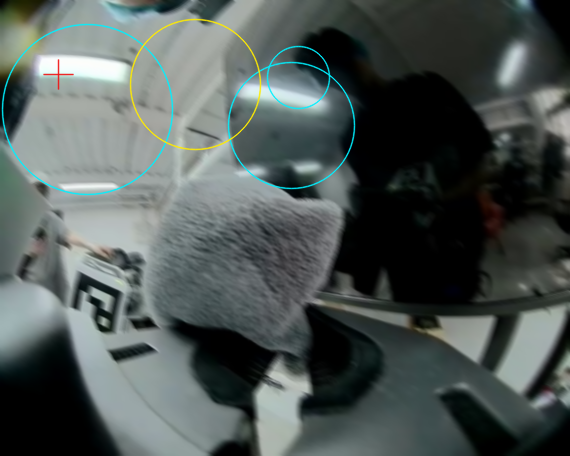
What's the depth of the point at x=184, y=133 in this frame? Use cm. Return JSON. {"result_cm": 79.1}
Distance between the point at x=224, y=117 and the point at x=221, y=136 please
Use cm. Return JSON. {"result_cm": 21.1}
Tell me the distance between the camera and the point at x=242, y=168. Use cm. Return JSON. {"result_cm": 29.8}
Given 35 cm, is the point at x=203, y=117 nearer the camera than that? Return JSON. {"result": false}
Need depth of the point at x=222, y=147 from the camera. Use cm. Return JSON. {"result_cm": 47.5}
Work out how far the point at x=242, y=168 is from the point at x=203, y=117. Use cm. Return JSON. {"result_cm": 83.6}
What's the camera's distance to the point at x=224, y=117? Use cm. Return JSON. {"result_cm": 81.7}
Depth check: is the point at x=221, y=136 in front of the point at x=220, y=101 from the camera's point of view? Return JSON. {"result": false}
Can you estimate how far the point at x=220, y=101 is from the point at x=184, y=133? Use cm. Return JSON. {"result_cm": 33.5}
